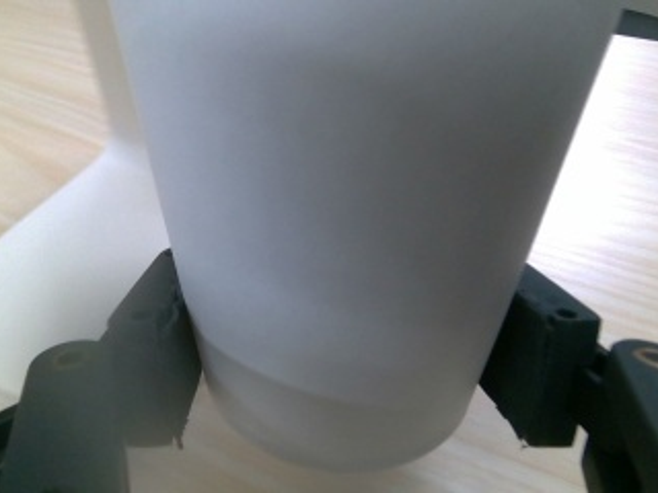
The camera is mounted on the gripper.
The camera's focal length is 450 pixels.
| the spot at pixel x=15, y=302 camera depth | 5.6 inches. |
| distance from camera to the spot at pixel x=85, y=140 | 9.0 inches. |
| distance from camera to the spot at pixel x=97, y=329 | 5.5 inches. |
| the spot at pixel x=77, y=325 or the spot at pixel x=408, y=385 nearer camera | The spot at pixel x=408, y=385. |
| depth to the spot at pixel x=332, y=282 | 2.2 inches. |
